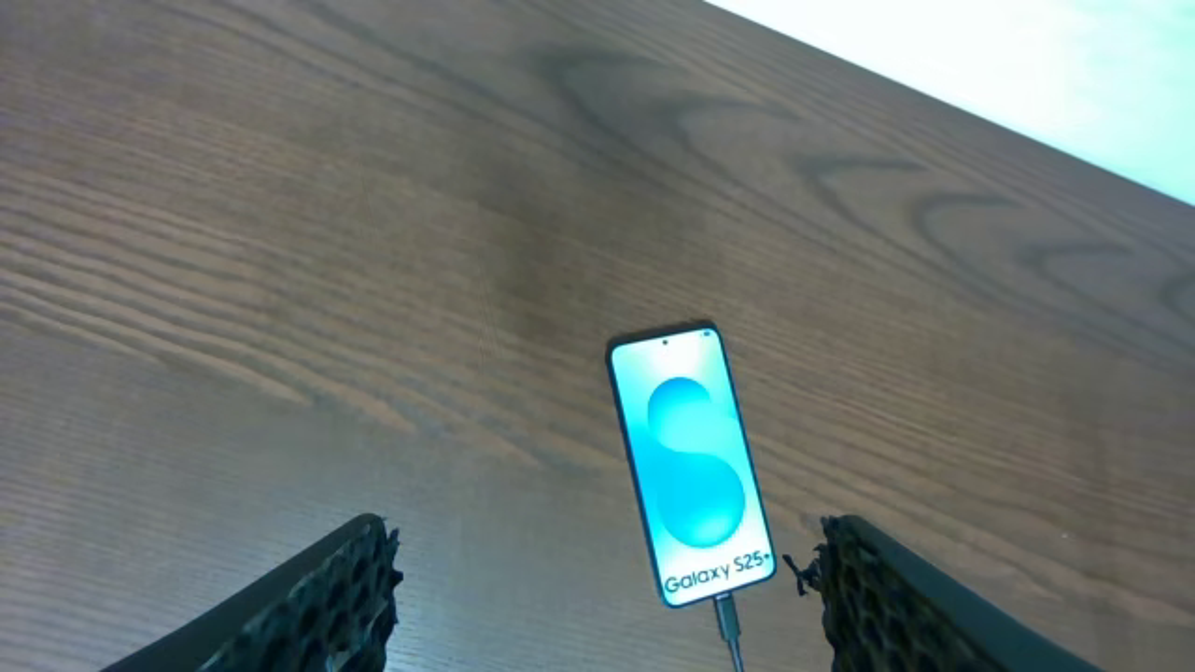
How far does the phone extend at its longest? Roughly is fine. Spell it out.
Sixteen centimetres

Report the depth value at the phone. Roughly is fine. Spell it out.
Thirty-six centimetres

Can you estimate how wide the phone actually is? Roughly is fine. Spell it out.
Seven centimetres

